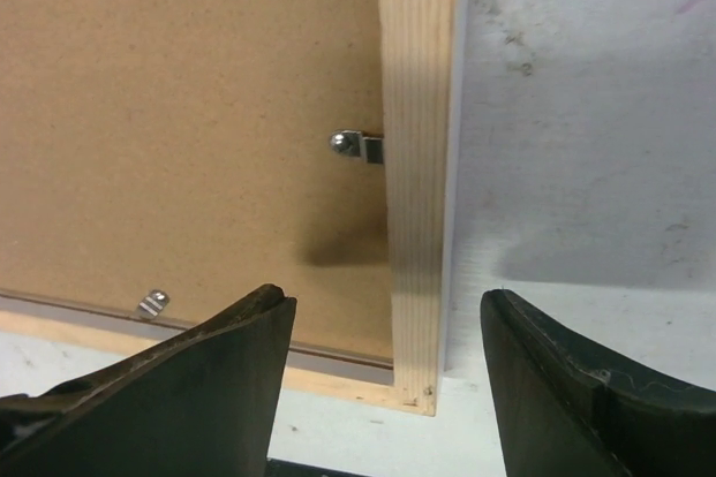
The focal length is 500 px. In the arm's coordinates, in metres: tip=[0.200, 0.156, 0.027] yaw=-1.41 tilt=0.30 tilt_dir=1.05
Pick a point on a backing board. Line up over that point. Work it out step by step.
Backing board: pixel (140, 106)
Where the gripper would land: (385, 287)
Error right in the image ~ -0.080 m
Error up in the image ~ 0.041 m
Image right, in the arm's axes = (cos(yaw), sin(yaw)) = (cos(-1.41), sin(-1.41)) = (0.160, -0.987)
Image up, in the arm's axes = (-sin(yaw), cos(yaw)) = (0.987, 0.160)
Move = error right * image right + error up * image up = -0.080 * (0.160, -0.987) + 0.041 * (0.987, 0.160) = (0.028, 0.086) m
New position = tip + move = (0.200, 0.156) + (0.028, 0.086) = (0.228, 0.242) m
Distance to move = sqrt(0.028**2 + 0.086**2) = 0.090 m
Lined up already (within 0.02 m)? 0.090 >= 0.02, so no
